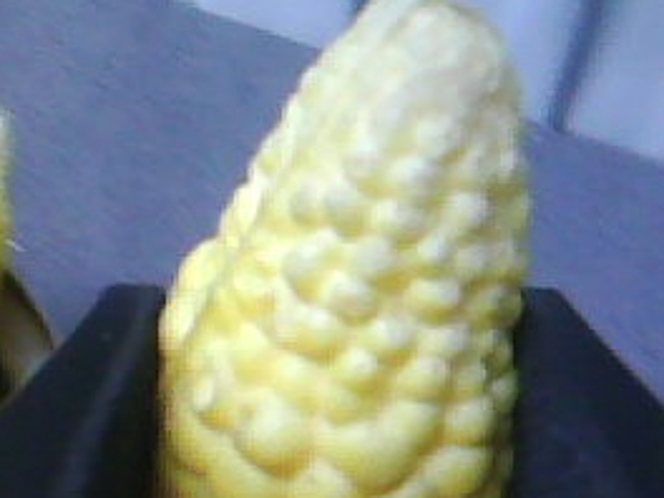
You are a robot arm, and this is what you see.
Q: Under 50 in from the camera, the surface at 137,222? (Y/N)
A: Y
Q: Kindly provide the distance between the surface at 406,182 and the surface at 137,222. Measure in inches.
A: Roughly 21.0 in
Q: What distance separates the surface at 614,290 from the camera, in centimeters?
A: Roughly 62.2 cm
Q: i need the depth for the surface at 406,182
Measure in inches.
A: Roughly 3.8 in
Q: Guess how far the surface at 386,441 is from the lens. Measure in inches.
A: Roughly 3.8 in
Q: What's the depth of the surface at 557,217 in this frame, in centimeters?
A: Roughly 64.9 cm
